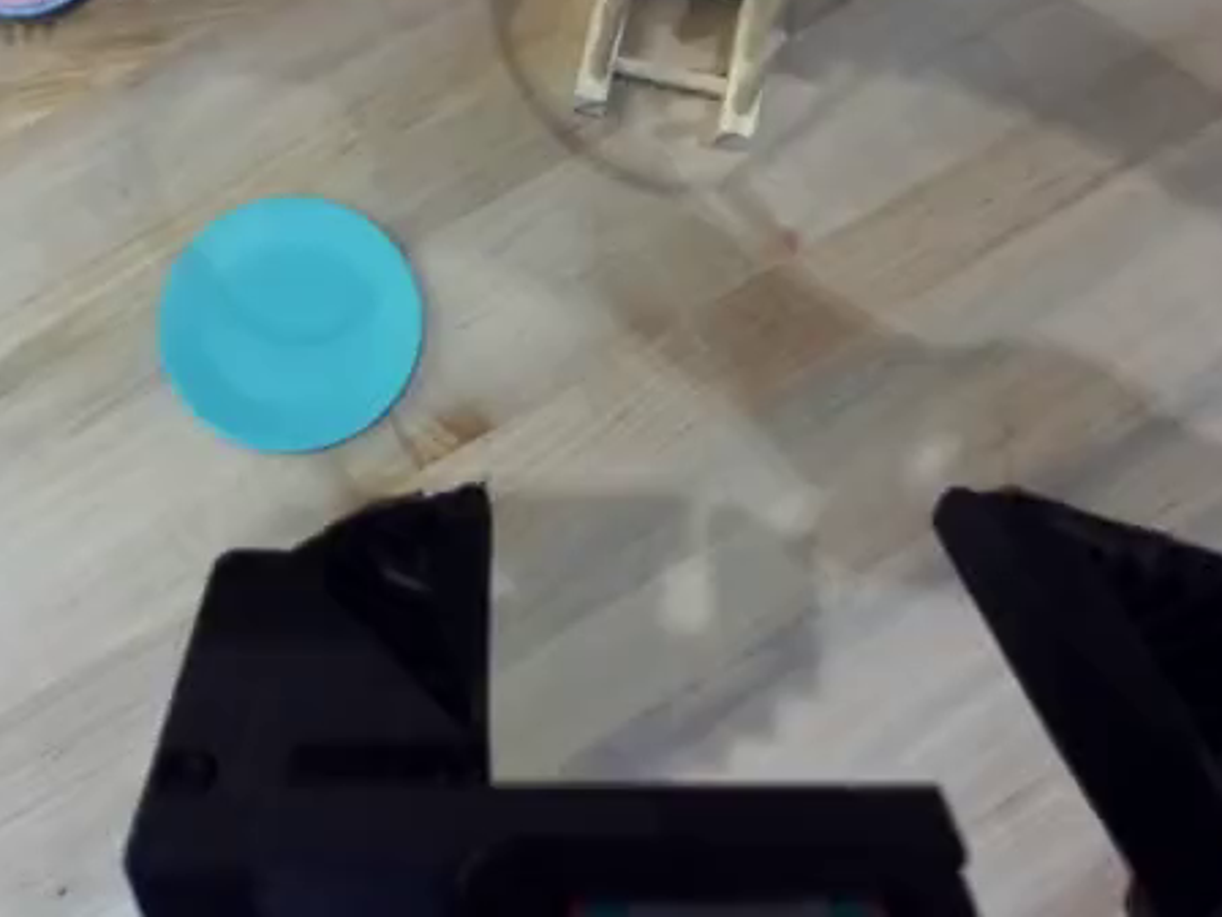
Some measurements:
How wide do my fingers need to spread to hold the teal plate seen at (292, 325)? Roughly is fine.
~12 cm
